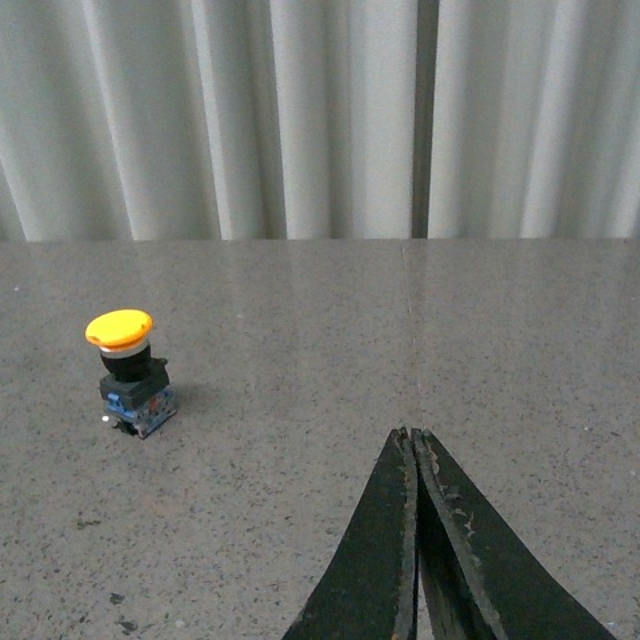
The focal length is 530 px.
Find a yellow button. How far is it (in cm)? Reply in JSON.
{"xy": [118, 330], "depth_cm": 31.3}
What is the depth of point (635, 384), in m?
0.39
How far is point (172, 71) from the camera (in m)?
0.60
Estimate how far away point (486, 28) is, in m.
0.55
